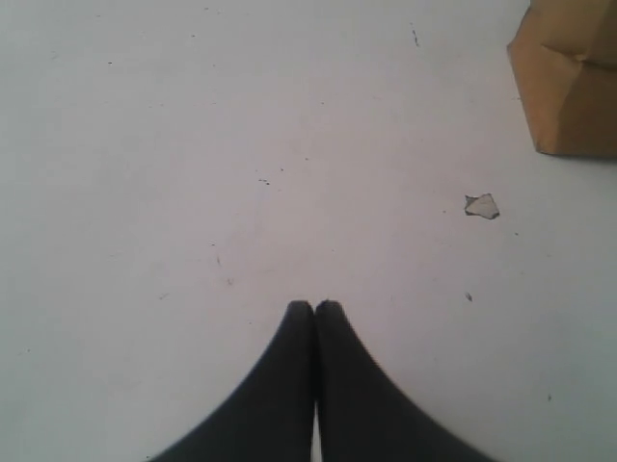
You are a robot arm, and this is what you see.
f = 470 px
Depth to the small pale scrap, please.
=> Approximately 31.8 cm.
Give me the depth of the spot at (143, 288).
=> Approximately 27.3 cm.
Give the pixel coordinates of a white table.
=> (194, 144)
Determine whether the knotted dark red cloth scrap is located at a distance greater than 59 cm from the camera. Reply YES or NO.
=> I don't see a knotted dark red cloth scrap.
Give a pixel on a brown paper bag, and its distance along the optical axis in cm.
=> (574, 91), 30.4 cm
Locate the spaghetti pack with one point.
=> No spaghetti pack in view, so I can't say.
